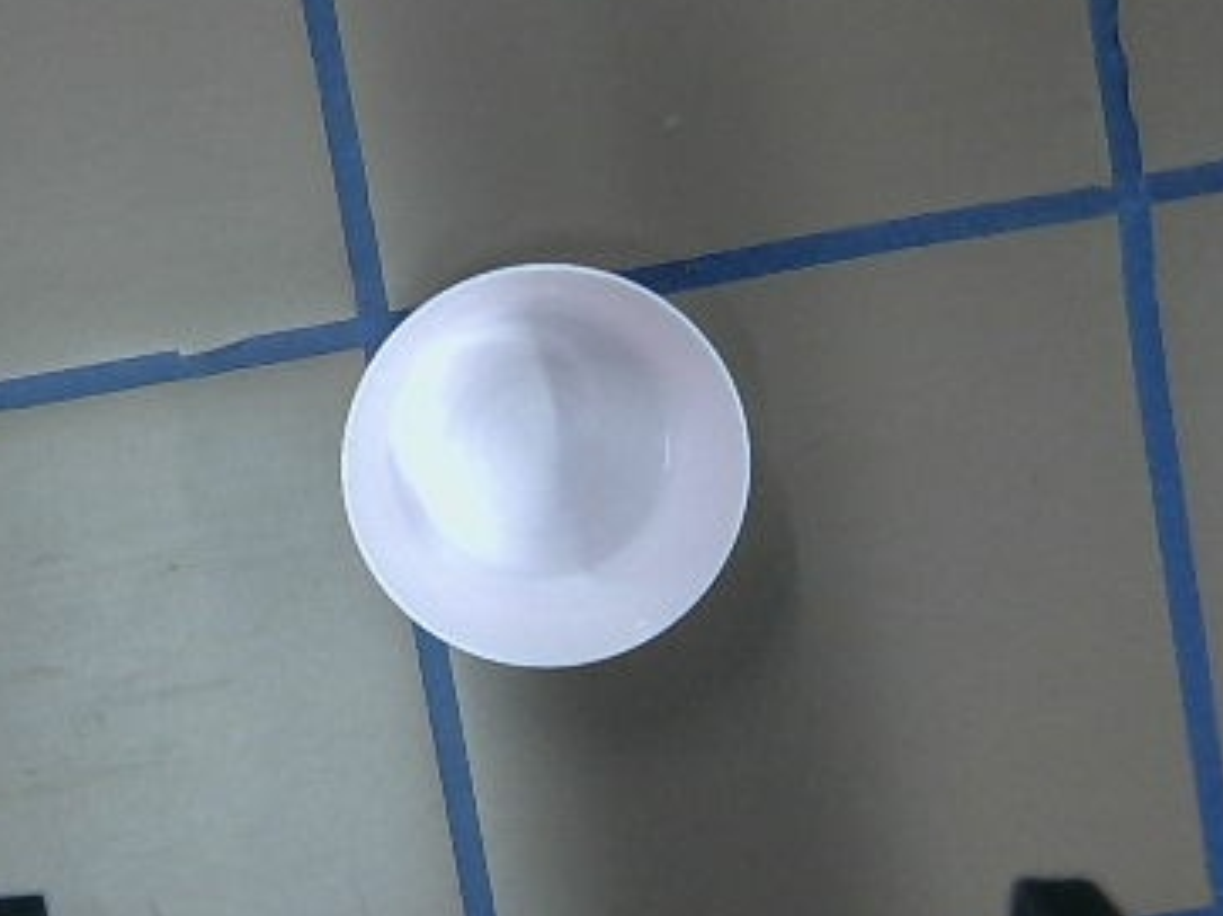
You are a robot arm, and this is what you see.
[request] 60 millimetres: is the pale pink-white bowl wider than that? Answer yes or no.
[reply] Yes.
[request] depth of the pale pink-white bowl
Tell me briefly.
[reply] I'd estimate 502 millimetres.
